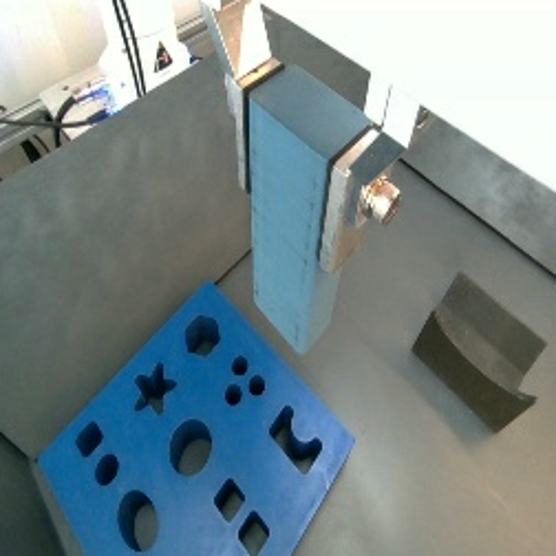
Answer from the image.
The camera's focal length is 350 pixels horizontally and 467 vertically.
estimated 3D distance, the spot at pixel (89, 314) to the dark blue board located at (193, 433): 16.3 centimetres
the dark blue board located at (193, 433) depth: 38.1 centimetres
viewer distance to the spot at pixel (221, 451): 34.5 centimetres
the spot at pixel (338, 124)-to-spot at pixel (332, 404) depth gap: 30.5 centimetres
